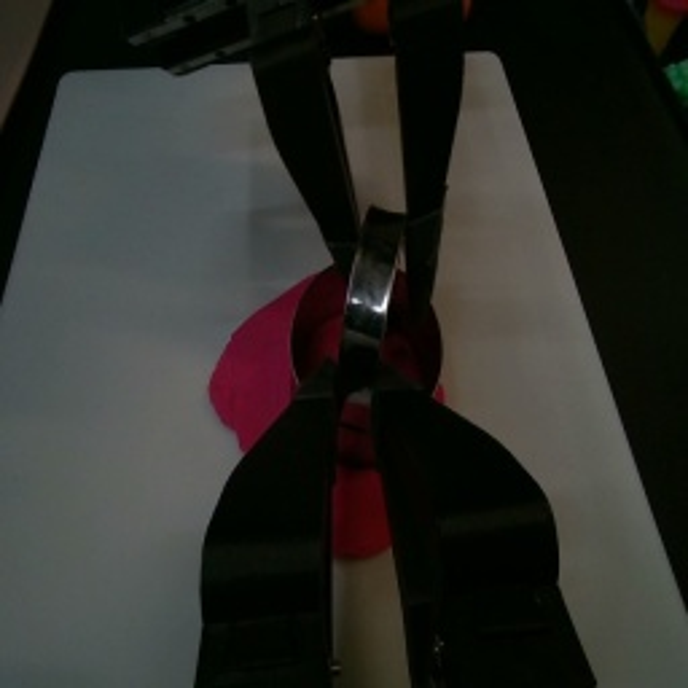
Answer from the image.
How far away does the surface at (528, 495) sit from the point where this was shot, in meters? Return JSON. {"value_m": 0.078}
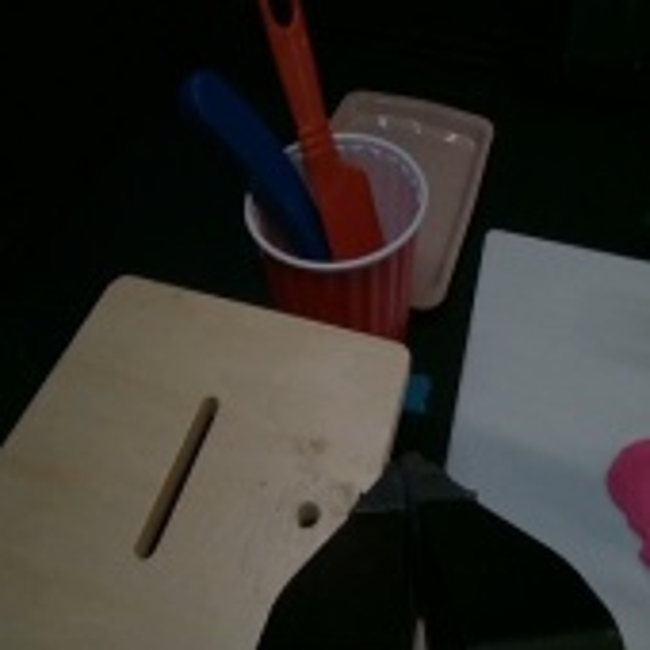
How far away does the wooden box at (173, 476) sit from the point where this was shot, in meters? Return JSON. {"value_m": 0.218}
